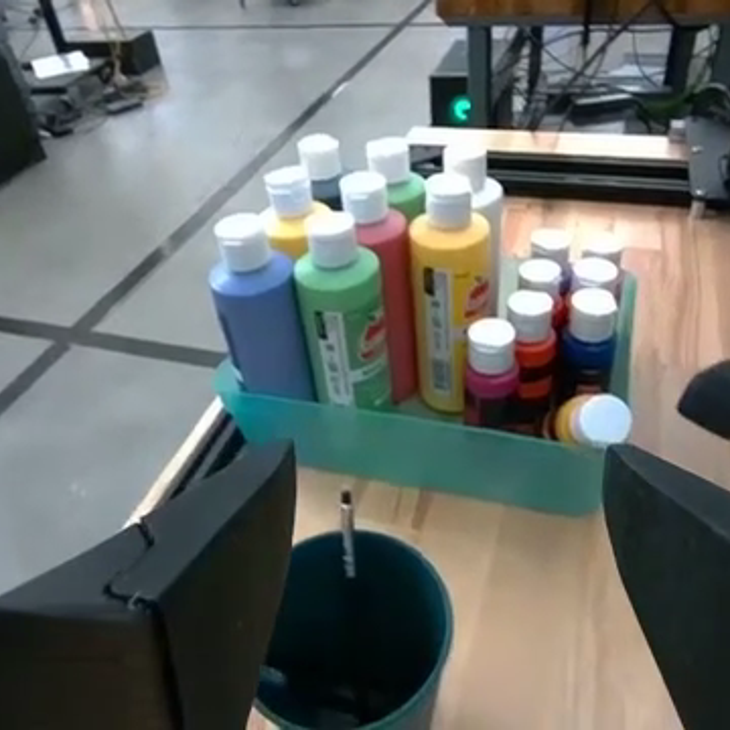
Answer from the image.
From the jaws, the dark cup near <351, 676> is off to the left as seen in the photo.
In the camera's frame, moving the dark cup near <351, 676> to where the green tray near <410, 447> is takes 30 mm to the right, 101 mm up and 80 mm forward.
